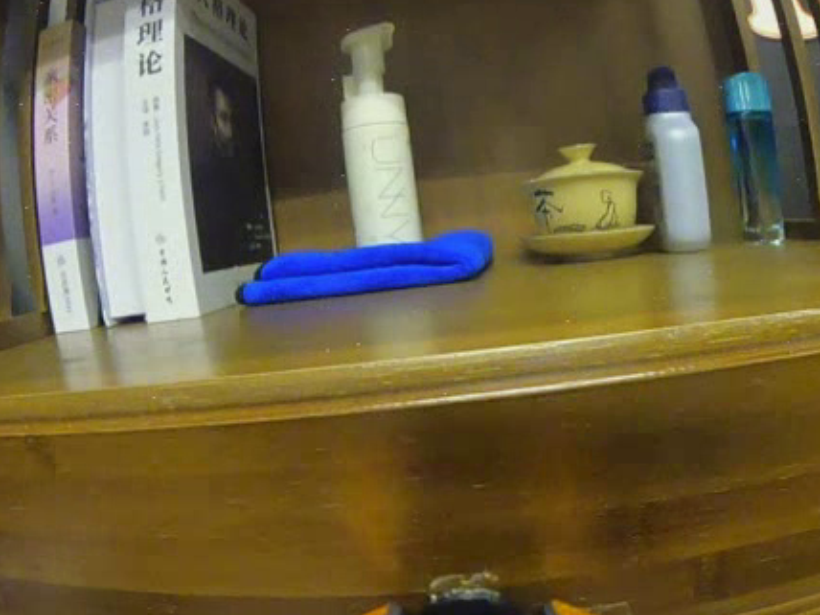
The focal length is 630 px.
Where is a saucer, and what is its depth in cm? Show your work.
Position in the image: (594, 242)
Endpoints: (530, 248), (646, 238)
Apparent size = √((646 − 530)² + (248 − 238)²) = 116 px
Physical size ≈ 7.4 cm
Distance from the camera = focal length × physical size / apparent size = 630 × 7.4 / 116 = 40.2 cm
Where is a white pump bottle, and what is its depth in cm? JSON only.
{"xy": [382, 175], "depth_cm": 37.5}
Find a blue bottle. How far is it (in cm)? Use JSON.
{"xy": [748, 89], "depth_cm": 36.9}
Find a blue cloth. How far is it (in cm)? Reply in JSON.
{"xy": [305, 274], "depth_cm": 34.8}
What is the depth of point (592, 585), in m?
0.148
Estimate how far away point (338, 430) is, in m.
0.143
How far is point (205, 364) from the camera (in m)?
0.171
